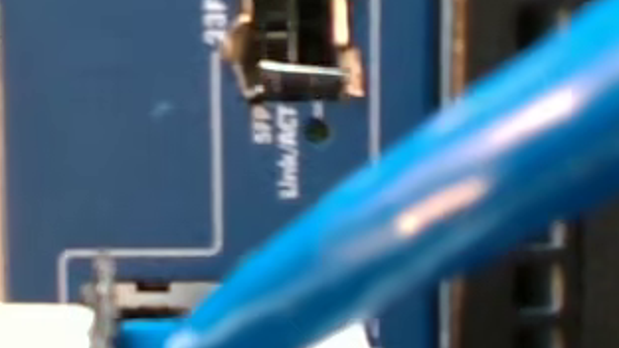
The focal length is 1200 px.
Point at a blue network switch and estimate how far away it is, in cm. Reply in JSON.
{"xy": [141, 157], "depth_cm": 11.6}
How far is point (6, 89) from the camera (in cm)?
11.7
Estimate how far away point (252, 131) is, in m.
0.114
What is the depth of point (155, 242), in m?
0.118
